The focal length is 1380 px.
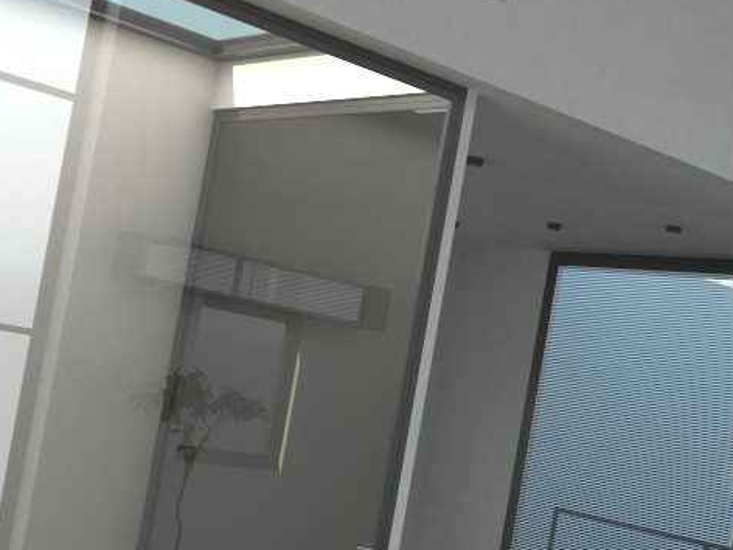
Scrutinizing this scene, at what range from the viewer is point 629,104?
543cm

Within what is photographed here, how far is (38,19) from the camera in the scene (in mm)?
4145

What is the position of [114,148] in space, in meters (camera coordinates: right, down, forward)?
(-0.75, -0.37, 4.29)

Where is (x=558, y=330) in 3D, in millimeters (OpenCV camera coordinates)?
(1283, 366, 9169)

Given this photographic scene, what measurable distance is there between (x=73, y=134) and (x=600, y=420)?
5246mm

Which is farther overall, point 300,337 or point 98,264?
point 300,337

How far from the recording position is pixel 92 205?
4259mm

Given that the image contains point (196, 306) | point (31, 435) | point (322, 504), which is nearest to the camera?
point (31, 435)

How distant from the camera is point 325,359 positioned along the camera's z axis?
479 centimetres

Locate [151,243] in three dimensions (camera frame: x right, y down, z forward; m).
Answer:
(-0.66, -0.09, 4.38)

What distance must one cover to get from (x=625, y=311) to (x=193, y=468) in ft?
15.8

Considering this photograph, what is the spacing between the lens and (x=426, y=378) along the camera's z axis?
5.06 meters

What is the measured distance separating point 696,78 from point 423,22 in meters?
1.46

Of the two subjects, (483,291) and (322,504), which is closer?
(322,504)

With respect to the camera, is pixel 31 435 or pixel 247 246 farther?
pixel 247 246

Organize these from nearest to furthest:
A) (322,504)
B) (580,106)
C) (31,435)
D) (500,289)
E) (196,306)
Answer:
(31,435), (196,306), (322,504), (580,106), (500,289)

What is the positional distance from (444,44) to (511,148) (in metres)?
1.30

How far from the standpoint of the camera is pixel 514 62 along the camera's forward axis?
505 cm

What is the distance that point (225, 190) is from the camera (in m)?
4.53

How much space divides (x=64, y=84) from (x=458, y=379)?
6.02 metres

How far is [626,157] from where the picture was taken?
579cm

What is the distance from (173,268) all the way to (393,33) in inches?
42.9

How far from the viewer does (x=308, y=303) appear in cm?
474
